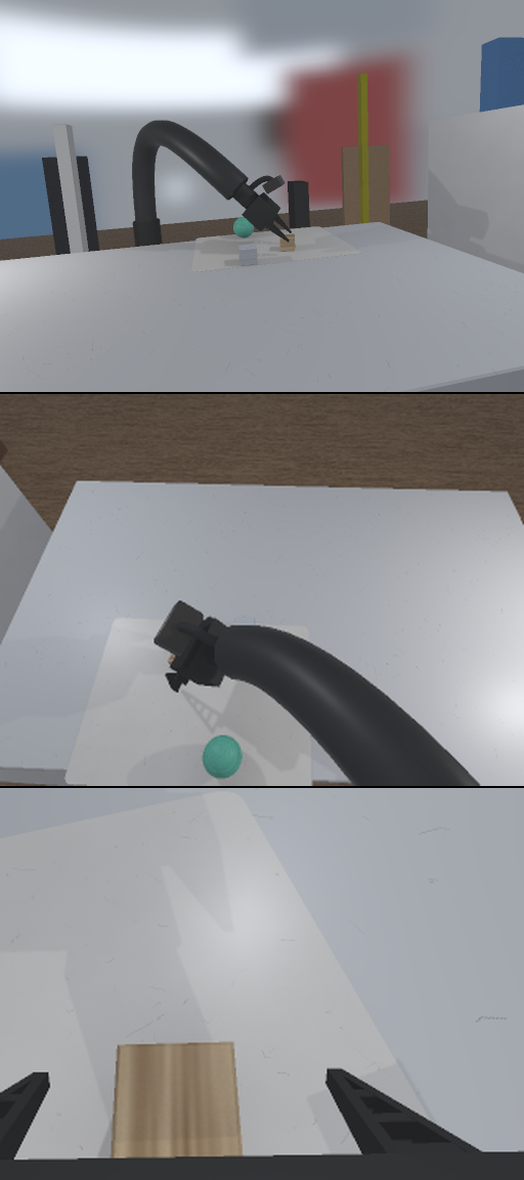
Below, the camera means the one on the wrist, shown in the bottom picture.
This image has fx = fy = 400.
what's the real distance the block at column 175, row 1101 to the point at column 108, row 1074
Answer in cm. 4.3cm.
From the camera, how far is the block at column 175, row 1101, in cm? 10.3cm.
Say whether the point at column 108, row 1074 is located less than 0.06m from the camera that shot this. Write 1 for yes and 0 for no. 0
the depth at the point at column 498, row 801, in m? 0.231m.
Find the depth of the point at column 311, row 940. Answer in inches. 6.8in.
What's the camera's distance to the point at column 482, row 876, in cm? 20.5cm.
